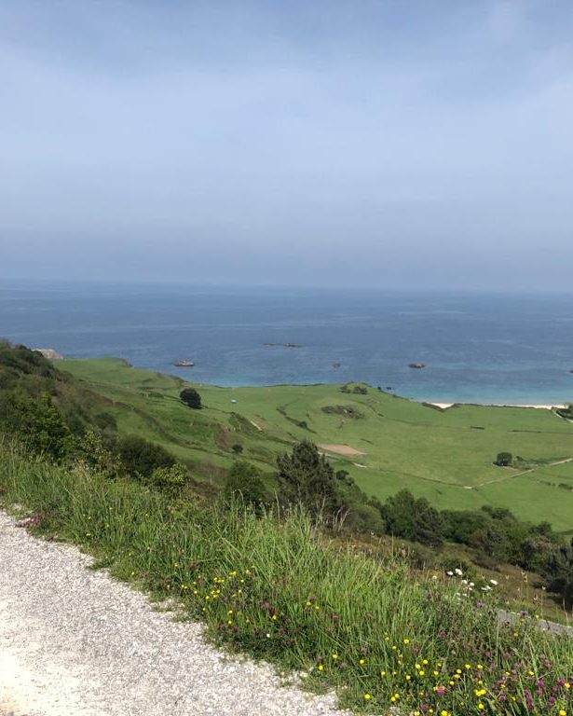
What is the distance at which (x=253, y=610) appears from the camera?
6.98 m

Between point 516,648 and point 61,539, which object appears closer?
point 516,648

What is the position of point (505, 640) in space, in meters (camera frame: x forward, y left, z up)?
(6.28, -2.60, -3.36)

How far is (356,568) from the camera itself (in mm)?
7832

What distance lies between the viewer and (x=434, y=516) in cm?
5066

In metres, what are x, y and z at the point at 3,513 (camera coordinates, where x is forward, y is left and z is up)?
(11.02, 5.91, -3.24)

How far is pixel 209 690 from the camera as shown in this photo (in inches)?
232

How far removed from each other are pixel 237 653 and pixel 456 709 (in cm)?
262

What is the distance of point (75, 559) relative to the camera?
29.7 feet

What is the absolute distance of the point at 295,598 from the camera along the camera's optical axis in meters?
7.05

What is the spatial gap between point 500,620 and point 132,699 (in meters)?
4.64

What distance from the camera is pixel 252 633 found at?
6637 mm

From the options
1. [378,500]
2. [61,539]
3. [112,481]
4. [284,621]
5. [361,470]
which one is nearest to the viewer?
[284,621]

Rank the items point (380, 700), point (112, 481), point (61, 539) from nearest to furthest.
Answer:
point (380, 700)
point (61, 539)
point (112, 481)

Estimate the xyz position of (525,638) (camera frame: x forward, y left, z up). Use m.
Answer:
(6.12, -2.76, -3.24)

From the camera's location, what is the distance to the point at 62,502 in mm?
10695

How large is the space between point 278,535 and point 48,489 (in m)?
5.59

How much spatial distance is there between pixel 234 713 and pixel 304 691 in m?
0.81

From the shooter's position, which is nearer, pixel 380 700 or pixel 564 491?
pixel 380 700

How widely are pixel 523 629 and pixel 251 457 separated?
189 feet

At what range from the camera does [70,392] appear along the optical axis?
60.8 metres

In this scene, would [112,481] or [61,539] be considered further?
[112,481]

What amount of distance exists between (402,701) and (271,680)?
1489mm
